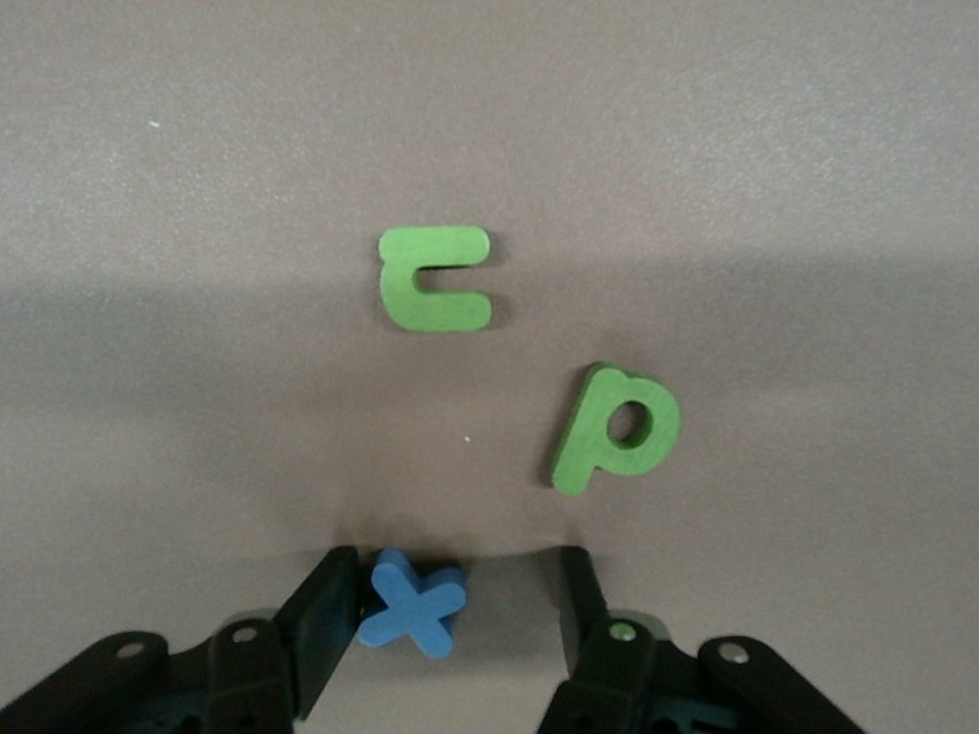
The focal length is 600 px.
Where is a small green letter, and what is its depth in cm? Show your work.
Pixel: (589, 450)
Opposite edges: (570, 422), (664, 458)
Apparent span = √((664 − 570)² + (458 − 422)²) = 101 px
Real span ≈ 2.4 cm
Depth = focal length × real span / apparent span = 600 × 2.4 / 101 = 14.3 cm
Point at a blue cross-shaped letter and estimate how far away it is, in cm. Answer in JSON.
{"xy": [422, 604], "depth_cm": 14.5}
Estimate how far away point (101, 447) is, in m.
0.143
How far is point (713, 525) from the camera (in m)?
0.149
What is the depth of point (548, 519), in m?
0.148
